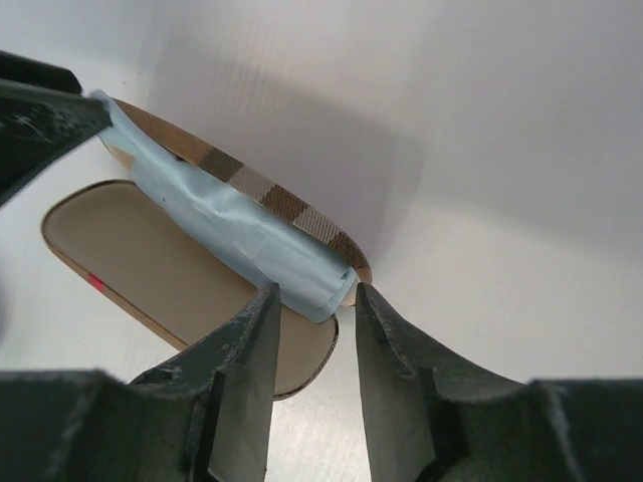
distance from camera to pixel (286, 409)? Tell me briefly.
From where the picture was taken, pixel (286, 409) is about 23.3 centimetres away.
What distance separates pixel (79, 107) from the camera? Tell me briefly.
Pixel (79, 107) lies at roughly 16.7 centimetres from the camera.
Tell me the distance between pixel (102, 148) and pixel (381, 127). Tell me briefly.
The distance separating pixel (102, 148) and pixel (381, 127) is roughly 16.9 centimetres.
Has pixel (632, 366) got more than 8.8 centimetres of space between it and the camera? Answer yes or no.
yes
